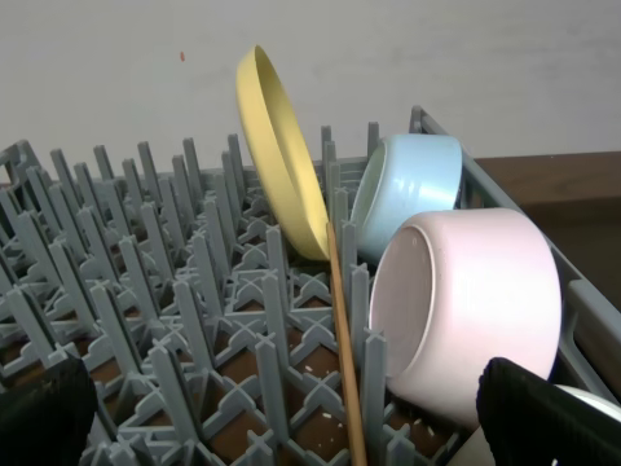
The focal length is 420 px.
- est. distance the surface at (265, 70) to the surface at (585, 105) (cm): 45.8
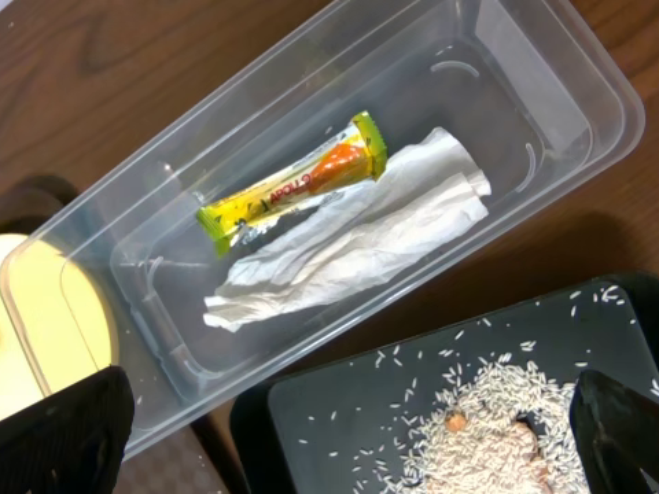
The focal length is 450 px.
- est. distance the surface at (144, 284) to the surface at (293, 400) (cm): 14.4
